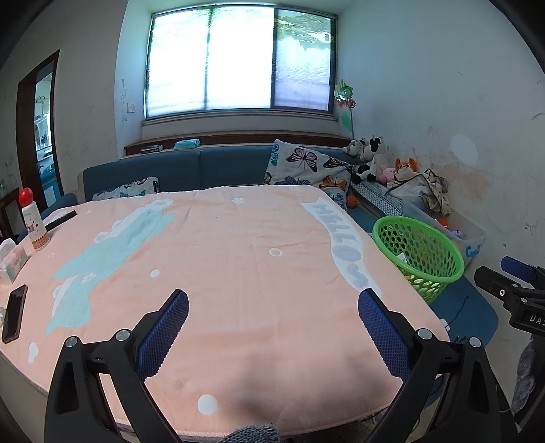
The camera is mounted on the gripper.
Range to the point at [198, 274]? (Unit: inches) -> Close to 13.1 inches.
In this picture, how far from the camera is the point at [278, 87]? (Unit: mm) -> 1898 millimeters from the camera.
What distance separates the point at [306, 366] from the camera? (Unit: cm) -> The camera is 19.8 centimeters from the point at [306, 366].
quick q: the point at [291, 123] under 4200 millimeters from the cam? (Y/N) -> Y
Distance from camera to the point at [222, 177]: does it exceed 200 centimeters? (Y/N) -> N
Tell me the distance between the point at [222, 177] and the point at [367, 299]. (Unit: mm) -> Somewhere around 1402 millimeters.
